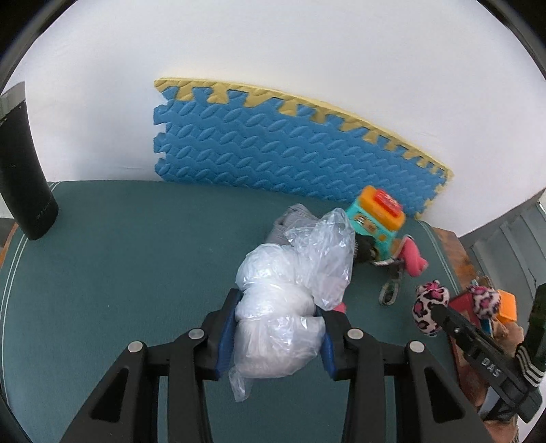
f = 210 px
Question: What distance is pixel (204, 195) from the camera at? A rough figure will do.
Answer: 255 mm

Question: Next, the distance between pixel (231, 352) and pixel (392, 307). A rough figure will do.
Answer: 227 mm

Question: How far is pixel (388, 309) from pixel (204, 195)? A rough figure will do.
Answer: 275 mm

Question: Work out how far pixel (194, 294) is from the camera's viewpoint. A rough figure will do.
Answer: 176 mm

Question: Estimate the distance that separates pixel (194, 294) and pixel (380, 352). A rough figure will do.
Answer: 159 mm

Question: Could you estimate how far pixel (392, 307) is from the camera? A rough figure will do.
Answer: 229 mm

